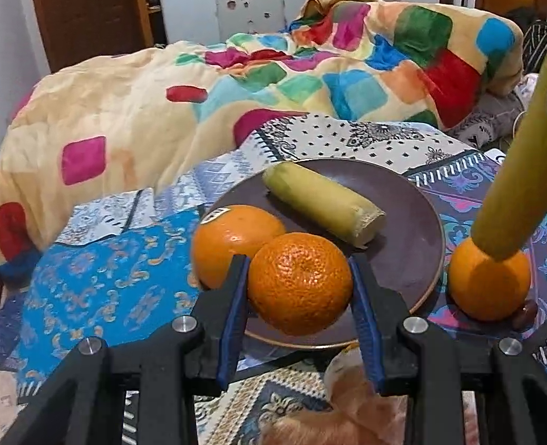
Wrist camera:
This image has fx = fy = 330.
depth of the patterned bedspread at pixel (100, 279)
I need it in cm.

25.7 cm

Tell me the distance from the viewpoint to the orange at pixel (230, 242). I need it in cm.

19.6 cm

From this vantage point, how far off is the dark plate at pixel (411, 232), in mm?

239 mm

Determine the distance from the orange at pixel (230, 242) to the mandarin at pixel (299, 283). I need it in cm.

10.5 cm

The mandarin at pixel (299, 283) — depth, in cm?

9.7 cm

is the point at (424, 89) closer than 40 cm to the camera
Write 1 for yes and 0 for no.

0

